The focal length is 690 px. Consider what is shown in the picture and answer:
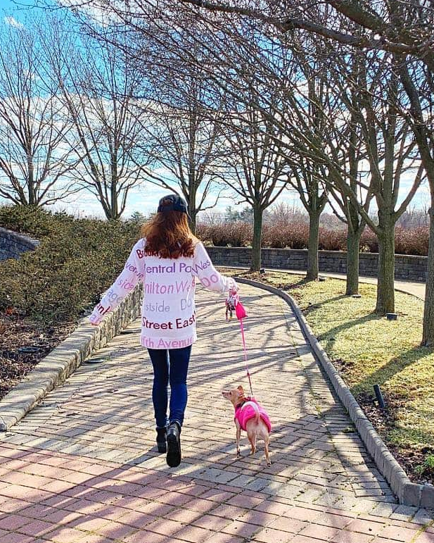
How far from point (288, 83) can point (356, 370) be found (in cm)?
445

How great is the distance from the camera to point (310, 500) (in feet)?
13.3

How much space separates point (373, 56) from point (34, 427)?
4320mm

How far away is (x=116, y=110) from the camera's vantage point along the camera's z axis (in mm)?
22915

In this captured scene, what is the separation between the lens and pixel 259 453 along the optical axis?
4.90 meters

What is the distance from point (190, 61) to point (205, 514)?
20.5ft

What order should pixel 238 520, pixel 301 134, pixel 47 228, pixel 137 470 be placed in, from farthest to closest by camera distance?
pixel 47 228
pixel 301 134
pixel 137 470
pixel 238 520

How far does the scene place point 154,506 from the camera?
389 cm

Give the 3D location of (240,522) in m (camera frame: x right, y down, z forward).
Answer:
(0.12, 1.30, 3.71)

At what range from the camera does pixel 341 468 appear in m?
4.61

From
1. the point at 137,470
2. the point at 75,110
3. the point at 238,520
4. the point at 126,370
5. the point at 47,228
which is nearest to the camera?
the point at 238,520

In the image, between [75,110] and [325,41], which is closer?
[325,41]

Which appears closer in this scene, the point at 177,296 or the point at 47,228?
the point at 177,296

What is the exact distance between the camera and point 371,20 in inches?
198

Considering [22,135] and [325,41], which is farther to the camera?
[22,135]

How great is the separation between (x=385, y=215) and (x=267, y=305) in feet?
11.4

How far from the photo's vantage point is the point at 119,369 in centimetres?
762

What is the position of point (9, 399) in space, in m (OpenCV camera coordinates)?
(-1.70, 1.04, 5.72)

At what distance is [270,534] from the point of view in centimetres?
359

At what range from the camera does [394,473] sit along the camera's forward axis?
4.31 meters

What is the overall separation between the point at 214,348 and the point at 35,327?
235 centimetres

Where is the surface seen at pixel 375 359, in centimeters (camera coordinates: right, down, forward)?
(181, 100, 800)

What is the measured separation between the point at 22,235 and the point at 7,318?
1013 centimetres
